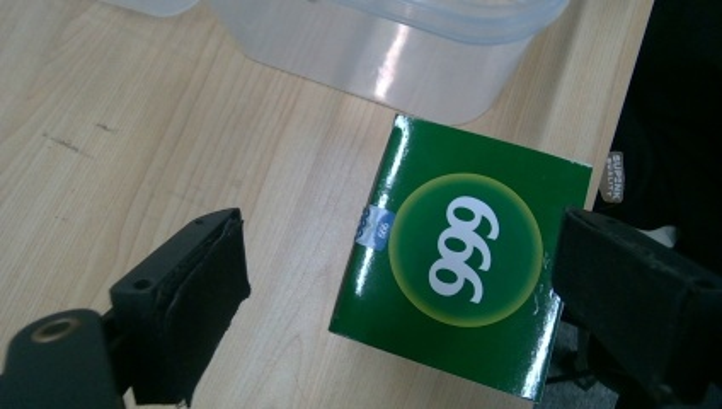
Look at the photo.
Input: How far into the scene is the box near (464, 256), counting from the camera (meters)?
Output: I'd estimate 0.133 m.
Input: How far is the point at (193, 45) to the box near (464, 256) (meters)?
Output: Straight line: 0.228 m.
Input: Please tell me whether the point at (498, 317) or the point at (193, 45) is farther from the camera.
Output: The point at (193, 45) is further away.
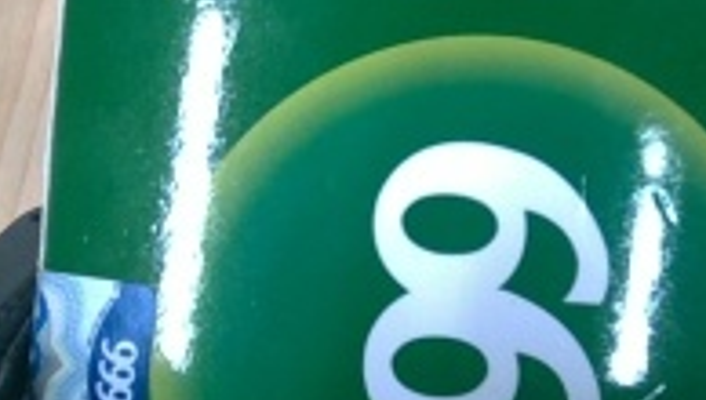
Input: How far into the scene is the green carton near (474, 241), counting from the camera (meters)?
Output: I'd estimate 0.071 m.
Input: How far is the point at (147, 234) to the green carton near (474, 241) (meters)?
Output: Straight line: 0.029 m.
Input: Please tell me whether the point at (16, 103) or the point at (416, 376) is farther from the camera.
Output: The point at (16, 103) is further away.
